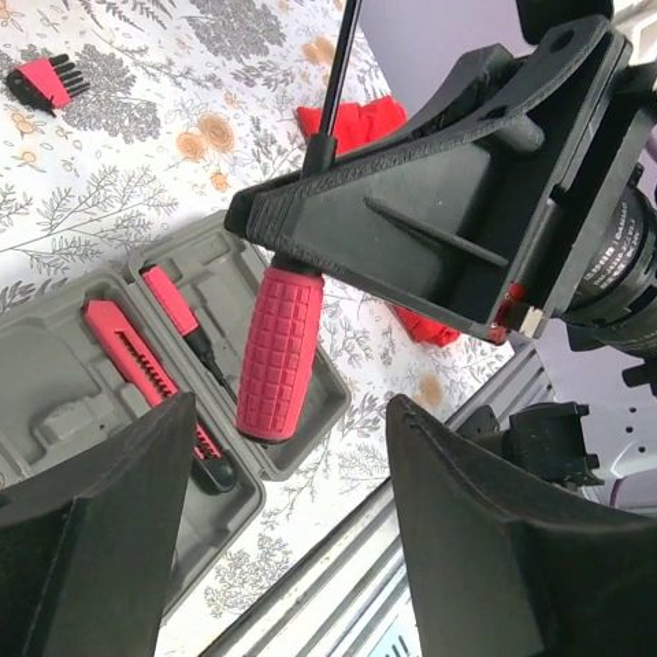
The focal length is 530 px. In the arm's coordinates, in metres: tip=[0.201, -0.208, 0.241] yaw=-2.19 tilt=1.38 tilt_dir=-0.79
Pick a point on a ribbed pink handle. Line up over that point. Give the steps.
Ribbed pink handle: pixel (285, 325)
Spot straight below the gripper: (246, 417)
Error right in the image ~ 0.000 m
Error up in the image ~ 0.024 m
Image right, in the arm's axes = (cos(yaw), sin(yaw)) = (cos(-2.19), sin(-2.19)) = (-0.580, -0.814)
Image up, in the arm's axes = (-sin(yaw), cos(yaw)) = (0.814, -0.580)
Move = error right * image right + error up * image up = 0.000 * (-0.580, -0.814) + 0.024 * (0.814, -0.580) = (0.020, -0.014) m
New position = tip + move = (0.201, -0.208) + (0.020, -0.014) = (0.221, -0.222) m
Distance to move = sqrt(0.020**2 + (-0.014)**2) = 0.024 m
Lined up before moving (within 0.02 m)? 0.024 >= 0.02, so no
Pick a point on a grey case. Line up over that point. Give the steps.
Grey case: pixel (32, 375)
Spot straight below the gripper: (246, 417)
Error right in the image ~ -0.017 m
Error up in the image ~ 0.068 m
Image right, in the arm's axes = (cos(yaw), sin(yaw)) = (cos(-2.19), sin(-2.19)) = (-0.580, -0.814)
Image up, in the arm's axes = (-sin(yaw), cos(yaw)) = (0.814, -0.580)
Move = error right * image right + error up * image up = -0.017 * (-0.580, -0.814) + 0.068 * (0.814, -0.580) = (0.065, -0.026) m
New position = tip + move = (0.201, -0.208) + (0.065, -0.026) = (0.266, -0.234) m
Distance to move = sqrt(0.065**2 + (-0.026)**2) = 0.070 m
Lined up before moving (within 0.02 m)? 0.070 >= 0.02, so no
